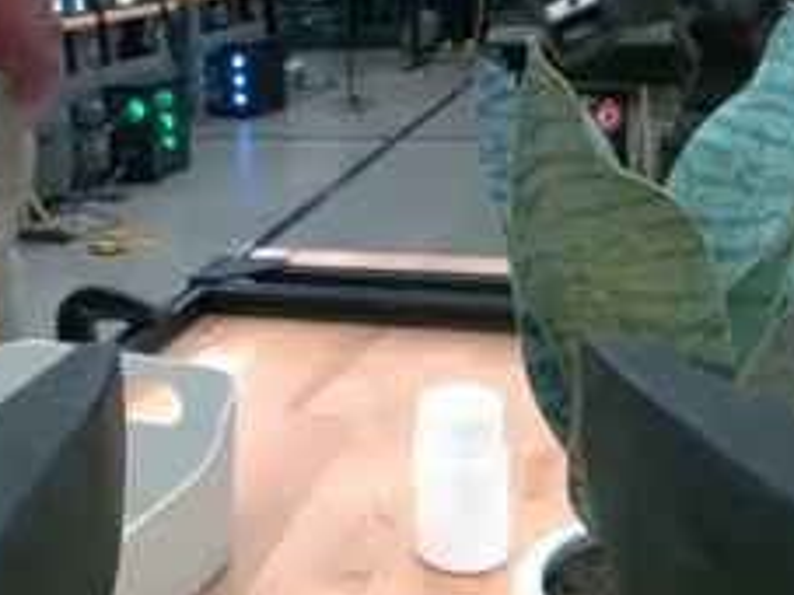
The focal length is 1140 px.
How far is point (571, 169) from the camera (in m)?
0.254
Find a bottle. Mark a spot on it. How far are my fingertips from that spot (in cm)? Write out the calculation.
Where the fingertips would meet: at (341, 374), depth ≈ 11.0 cm
Bottle: at (463, 502), depth ≈ 47.8 cm
Ahead = object depth − fingertip depth = 47.8 − 11.0 = 36.8 cm
Right of the fingertips ≈ 8.6 cm
Down from the fingertips ≈ 11.9 cm
Distance = √(ahead² + right² + down²) = √(36.8² + 8.6² + 11.9²) = 39.6 cm
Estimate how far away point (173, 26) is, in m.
5.786
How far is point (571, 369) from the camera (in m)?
0.296
